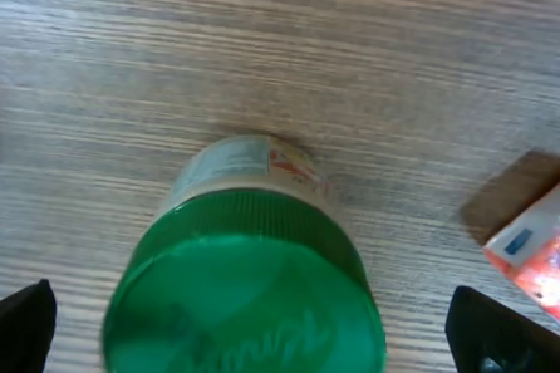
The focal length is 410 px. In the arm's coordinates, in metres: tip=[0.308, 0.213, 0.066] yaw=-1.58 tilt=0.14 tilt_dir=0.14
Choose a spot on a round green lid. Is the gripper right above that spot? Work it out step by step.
Round green lid: at (242, 305)
Where the gripper would land: (250, 305)
Offset right in the image: about -0.002 m
Offset up in the image: about 0.007 m
Image right, in the arm's axes = (cos(yaw), sin(yaw)) = (cos(-1.58), sin(-1.58)) = (-0.009, -1.000)
Image up, in the arm's axes = (-sin(yaw), cos(yaw)) = (1.000, -0.009)
Move = offset right * image right + offset up * image up = -0.002 * (-0.009, -1.000) + 0.007 * (1.000, -0.009) = (0.007, 0.002) m
Goal = tip + move = (0.308, 0.213) + (0.007, 0.002) = (0.315, 0.215) m
Length of the move = sqrt(0.007^2 + 0.002^2) = 0.007 m
Lined up (within 0.02 m)? 0.007 < 0.02, so yes
